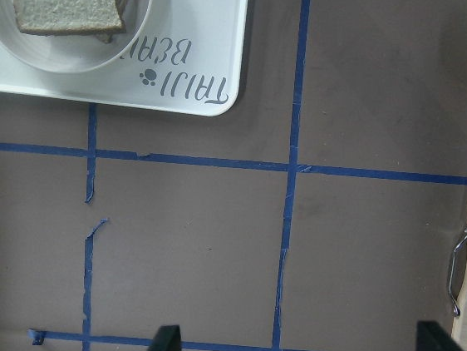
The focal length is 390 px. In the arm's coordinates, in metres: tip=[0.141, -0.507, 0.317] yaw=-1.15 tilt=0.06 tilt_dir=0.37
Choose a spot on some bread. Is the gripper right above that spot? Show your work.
Bread: pixel (45, 13)
Where the gripper would land: (277, 224)
Error right in the picture ≈ -0.243 m
Error up in the picture ≈ 0.239 m
Picture right, in the arm's axes = (cos(yaw), sin(yaw)) = (cos(-1.15), sin(-1.15)) = (0.408, -0.913)
Picture up, in the arm's axes = (-sin(yaw), cos(yaw)) = (0.913, 0.408)
Move = error right · picture right + error up · picture up = -0.243 · (0.408, -0.913) + 0.239 · (0.913, 0.408) = (0.119, 0.319) m
Goal = tip + move = (0.141, -0.507) + (0.119, 0.319) = (0.260, -0.188) m
Distance to move = √(0.119² + 0.319²) = 0.340 m
Lined up (within 0.02 m)? 0.340 ≥ 0.02, so no
